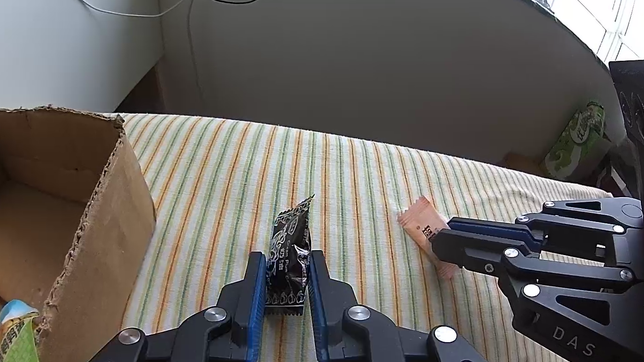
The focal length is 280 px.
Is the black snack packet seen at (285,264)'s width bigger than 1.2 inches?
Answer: no
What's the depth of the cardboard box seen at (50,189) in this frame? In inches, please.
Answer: Approximately 5.4 inches.
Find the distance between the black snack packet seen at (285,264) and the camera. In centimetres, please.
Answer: Close to 11.2 centimetres.
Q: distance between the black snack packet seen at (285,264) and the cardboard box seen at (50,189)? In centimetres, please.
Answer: That's roughly 15.7 centimetres.
